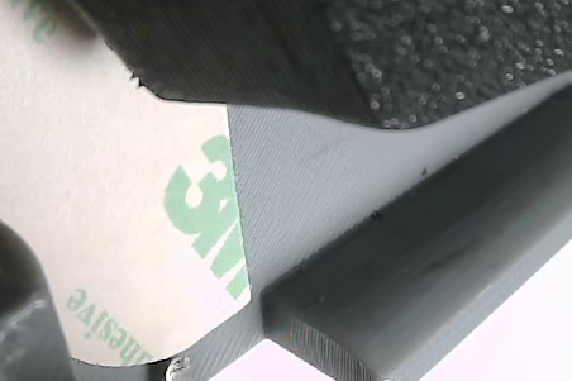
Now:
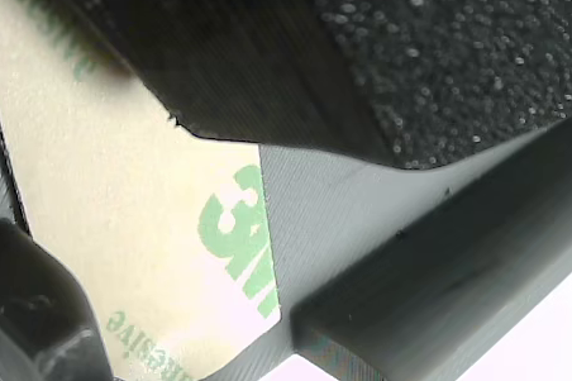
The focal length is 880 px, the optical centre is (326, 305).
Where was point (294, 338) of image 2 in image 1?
[265, 322]
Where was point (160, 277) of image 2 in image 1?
[123, 254]
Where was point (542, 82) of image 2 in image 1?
[531, 35]
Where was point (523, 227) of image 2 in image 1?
[504, 207]
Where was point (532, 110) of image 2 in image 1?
[520, 65]
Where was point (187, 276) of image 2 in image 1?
[153, 253]
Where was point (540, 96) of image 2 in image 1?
[529, 50]
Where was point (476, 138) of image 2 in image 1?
[460, 95]
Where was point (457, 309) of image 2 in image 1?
[436, 291]
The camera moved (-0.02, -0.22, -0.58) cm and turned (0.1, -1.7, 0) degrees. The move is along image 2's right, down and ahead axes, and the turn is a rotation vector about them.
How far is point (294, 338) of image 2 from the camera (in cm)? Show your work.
In image 1: (265, 322)
Lens distortion: small
Without the rotation = (265, 322) rotated by (-0.1, 1.7, 0) degrees = (291, 324)
Disparity in y = 324 − 338 = -14 px
Pixels from centre = 324 − 305 = 19 px
Depth = (focal length × move down − pixels from centre × move ahead) ÷ disparity = (880 × (-0.22) − 19 × (-0.58)) ÷ (-14) = (-193.6 − (-11.02)) ÷ (-14) = -182.58 ÷ (-14) = 13.0 cm
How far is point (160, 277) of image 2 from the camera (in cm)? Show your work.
In image 1: (123, 254)
Lens distortion: too large to triangulate
Depth ≈ 10.2 cm
